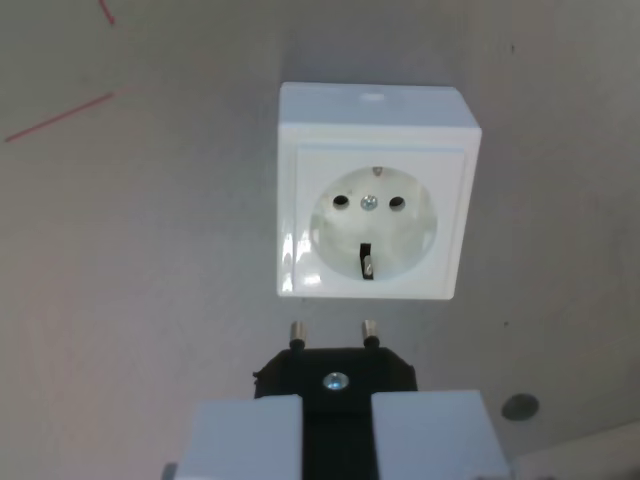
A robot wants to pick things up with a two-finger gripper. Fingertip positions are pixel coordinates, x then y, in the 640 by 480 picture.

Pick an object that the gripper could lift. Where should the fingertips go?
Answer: [[246, 183], [481, 191]]

